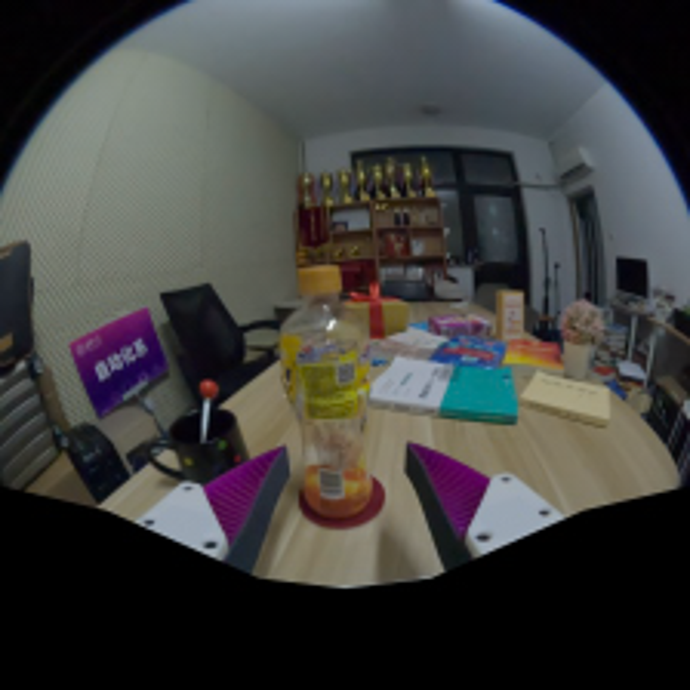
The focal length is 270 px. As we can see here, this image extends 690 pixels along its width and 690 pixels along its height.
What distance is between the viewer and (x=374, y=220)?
3.002m

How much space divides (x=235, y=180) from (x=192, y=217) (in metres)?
0.685

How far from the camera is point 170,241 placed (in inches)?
55.07

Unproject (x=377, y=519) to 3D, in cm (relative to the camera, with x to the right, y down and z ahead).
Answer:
(3.1, 16.7, 21.6)

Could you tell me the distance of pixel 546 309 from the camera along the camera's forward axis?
9.756 feet

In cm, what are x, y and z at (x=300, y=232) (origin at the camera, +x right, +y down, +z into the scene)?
(-57.8, -143.2, 323.7)

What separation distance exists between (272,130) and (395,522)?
3494 millimetres

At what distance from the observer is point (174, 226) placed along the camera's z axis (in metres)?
1.400

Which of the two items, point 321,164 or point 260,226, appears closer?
point 260,226

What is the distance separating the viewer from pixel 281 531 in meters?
0.203

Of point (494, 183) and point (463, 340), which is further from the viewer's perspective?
point (494, 183)

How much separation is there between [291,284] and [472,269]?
2340 millimetres

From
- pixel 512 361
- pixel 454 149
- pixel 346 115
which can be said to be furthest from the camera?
pixel 454 149

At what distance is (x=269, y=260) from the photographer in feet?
8.738

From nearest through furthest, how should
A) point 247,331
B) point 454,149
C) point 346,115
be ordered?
1. point 247,331
2. point 346,115
3. point 454,149

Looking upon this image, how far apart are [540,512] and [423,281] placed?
2.487 meters

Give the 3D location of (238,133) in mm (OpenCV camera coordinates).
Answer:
(-1000, -1969, 1778)

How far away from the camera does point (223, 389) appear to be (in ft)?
3.980

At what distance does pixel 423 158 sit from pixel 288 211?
1.910 meters

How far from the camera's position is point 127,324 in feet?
3.677

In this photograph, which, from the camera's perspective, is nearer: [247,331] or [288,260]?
[247,331]

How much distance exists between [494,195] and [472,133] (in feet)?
3.254

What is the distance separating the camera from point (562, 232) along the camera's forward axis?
103.58 inches
